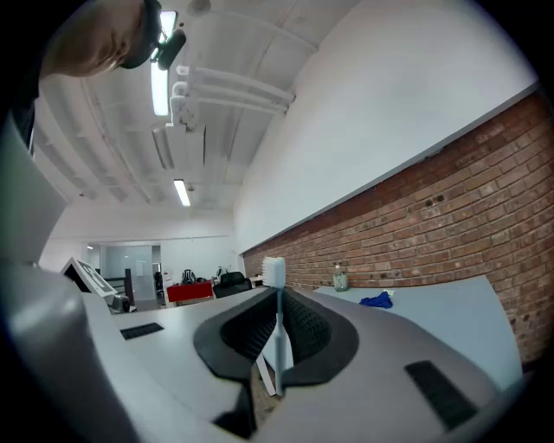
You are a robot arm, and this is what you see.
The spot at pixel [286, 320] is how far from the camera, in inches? 3.7 in
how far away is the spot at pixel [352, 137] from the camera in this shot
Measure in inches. 29.3 in
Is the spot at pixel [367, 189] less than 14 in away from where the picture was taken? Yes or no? No
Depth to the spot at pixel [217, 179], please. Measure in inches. 127.1 in
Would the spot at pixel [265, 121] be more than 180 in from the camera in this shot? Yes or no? No
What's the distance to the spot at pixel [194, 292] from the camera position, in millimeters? 2949 mm
